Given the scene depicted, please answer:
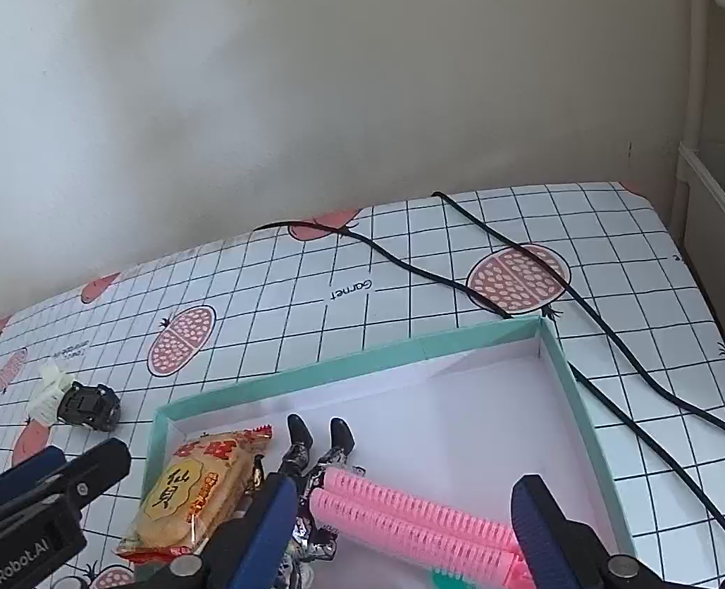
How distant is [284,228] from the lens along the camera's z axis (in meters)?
0.39

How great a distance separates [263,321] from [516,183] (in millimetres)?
287

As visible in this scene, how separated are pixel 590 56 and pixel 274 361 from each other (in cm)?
37.1

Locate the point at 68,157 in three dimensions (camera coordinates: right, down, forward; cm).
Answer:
(-36.4, -18.6, 43.0)

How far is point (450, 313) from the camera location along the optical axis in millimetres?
267

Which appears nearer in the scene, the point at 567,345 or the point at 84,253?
the point at 567,345

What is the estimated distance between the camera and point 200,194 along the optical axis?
1.539 feet

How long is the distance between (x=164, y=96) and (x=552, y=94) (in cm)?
37.7

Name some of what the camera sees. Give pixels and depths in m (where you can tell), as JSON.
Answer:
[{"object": "car", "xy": [92, 407], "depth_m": 0.270}, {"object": "black cable", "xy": [600, 321]}, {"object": "pink roller", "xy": [419, 518], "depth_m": 0.142}, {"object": "box", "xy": [349, 363], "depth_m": 0.226}]

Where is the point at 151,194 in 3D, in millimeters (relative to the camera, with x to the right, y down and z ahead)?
(-253, -128, 472)

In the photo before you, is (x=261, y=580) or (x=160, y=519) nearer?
(x=261, y=580)

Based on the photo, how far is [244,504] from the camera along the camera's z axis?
0.19 m

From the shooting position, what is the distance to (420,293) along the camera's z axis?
28.5cm

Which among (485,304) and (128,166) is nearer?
(485,304)

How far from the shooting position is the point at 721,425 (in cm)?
15.7

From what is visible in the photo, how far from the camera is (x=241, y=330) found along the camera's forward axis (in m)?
0.31

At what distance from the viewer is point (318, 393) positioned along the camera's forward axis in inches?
9.32

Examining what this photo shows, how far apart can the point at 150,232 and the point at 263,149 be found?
201 millimetres
